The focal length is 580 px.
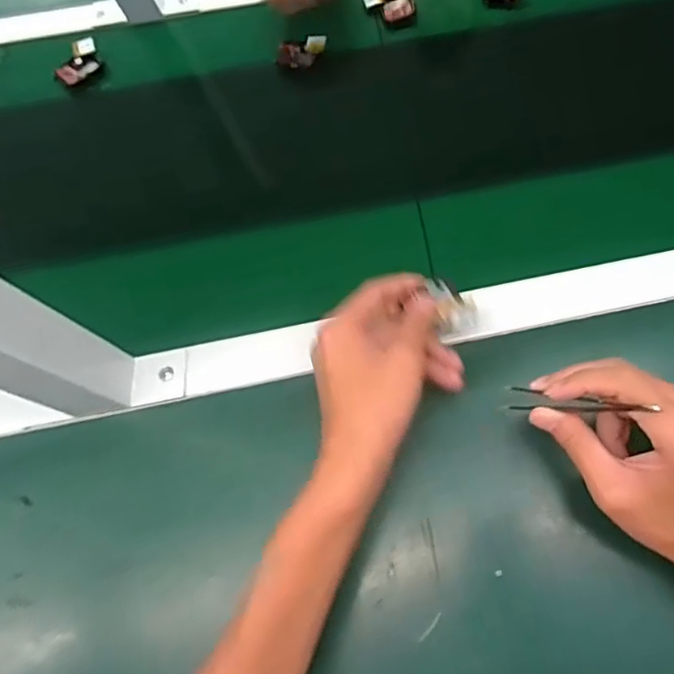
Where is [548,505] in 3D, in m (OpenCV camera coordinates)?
(0.149, 0.113, 0.410)

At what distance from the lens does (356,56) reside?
59.4 centimetres

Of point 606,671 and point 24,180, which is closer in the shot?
point 606,671

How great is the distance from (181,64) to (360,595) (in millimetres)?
561

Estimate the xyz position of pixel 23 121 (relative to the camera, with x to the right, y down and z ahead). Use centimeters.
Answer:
(-30.2, -22.0, 62.2)

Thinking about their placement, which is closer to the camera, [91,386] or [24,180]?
[91,386]

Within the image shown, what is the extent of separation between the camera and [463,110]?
60.8 centimetres

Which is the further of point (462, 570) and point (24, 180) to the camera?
point (24, 180)

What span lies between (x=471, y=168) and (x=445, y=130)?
0.053 metres

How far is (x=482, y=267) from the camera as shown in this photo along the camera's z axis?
64.4 cm

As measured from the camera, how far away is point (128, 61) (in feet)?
2.108

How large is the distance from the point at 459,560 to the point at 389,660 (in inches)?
2.68

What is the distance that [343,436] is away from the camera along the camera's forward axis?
37.3cm

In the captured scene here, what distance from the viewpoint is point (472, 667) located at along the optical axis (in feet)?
1.306

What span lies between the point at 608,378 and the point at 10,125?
60.3 cm

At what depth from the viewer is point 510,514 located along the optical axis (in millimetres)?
414

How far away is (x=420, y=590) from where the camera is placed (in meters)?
0.415

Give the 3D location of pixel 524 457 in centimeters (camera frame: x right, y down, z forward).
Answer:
(13.5, 8.2, 41.7)

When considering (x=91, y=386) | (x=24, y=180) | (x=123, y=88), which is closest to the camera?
(x=91, y=386)

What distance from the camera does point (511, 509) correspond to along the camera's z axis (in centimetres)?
41.4

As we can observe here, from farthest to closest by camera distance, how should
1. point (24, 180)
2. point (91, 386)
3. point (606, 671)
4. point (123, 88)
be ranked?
point (123, 88), point (24, 180), point (91, 386), point (606, 671)

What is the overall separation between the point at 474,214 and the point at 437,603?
0.392 m

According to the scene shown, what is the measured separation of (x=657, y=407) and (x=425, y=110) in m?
0.439
